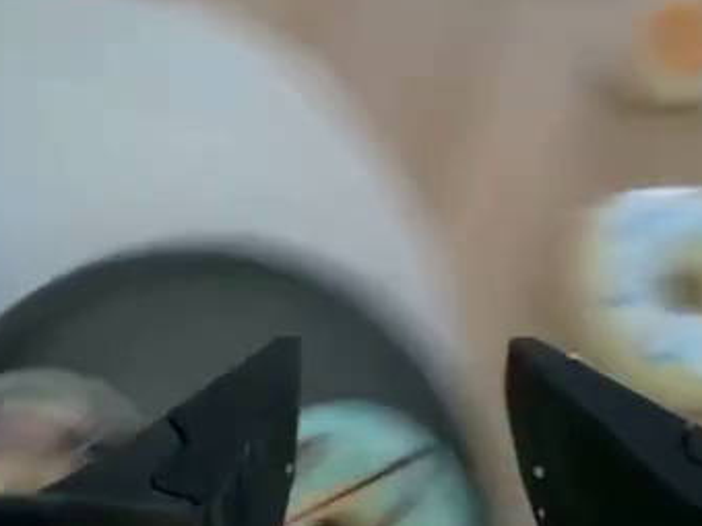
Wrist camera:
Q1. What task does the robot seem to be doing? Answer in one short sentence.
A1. It seems to be moving donuts to or from a dark round dish.

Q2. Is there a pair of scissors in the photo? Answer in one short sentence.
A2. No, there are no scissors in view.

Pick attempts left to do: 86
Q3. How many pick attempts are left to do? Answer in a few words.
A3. 86 pick attempts

Q4. how far is point (186, 438) from the green donut at (366, 522) in real life
A4. Around 12.6 cm

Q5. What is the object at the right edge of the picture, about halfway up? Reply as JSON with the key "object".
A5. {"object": "donut with pale blue and white icing"}

Q6. Is the distance from the camera to point (186, 438) smaller than the distance from the camera to point (141, 77)? (yes/no)
A6. Yes

